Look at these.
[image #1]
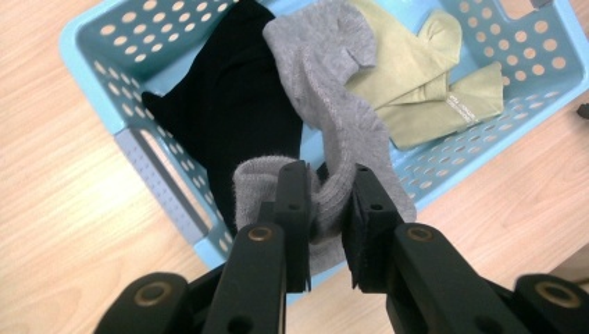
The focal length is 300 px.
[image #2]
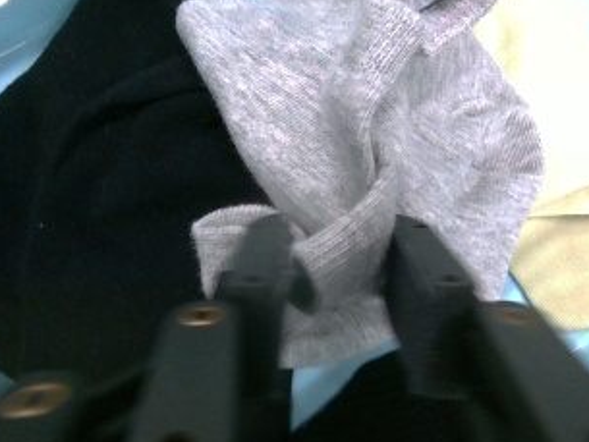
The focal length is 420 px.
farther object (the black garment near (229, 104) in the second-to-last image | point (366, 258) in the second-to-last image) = the black garment near (229, 104) in the second-to-last image
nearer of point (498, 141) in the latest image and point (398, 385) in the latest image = point (498, 141) in the latest image
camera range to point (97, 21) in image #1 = 0.17 m
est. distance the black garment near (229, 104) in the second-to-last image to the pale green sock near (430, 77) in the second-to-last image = 0.17 m
